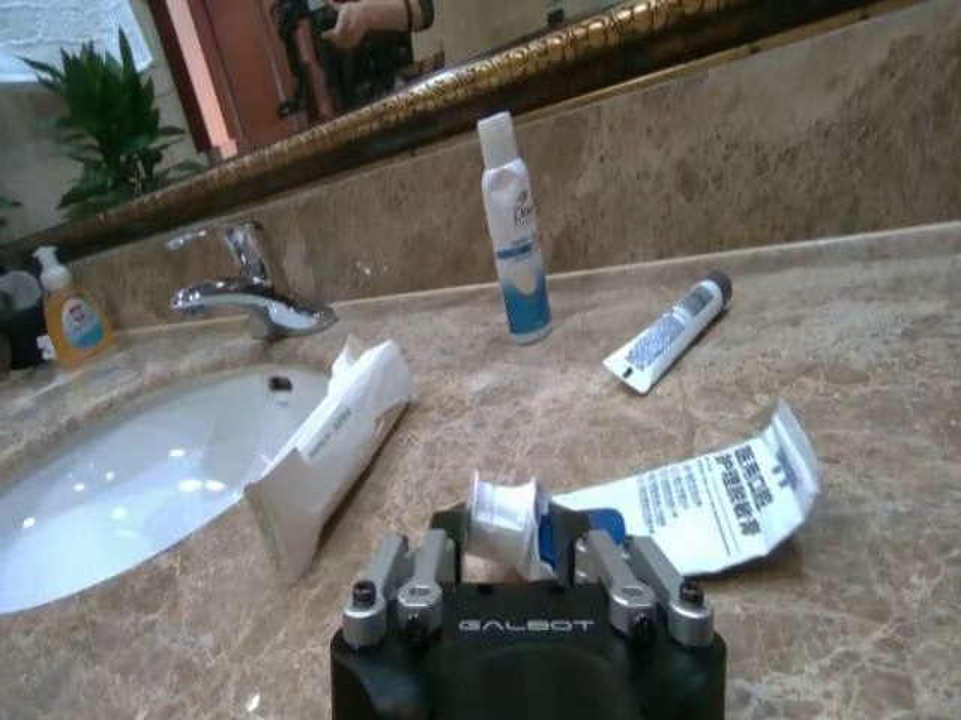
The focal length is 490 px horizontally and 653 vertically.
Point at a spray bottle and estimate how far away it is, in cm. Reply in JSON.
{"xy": [512, 234], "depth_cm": 38.7}
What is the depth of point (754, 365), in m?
0.299
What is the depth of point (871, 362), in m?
0.271
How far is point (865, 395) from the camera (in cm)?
25.1
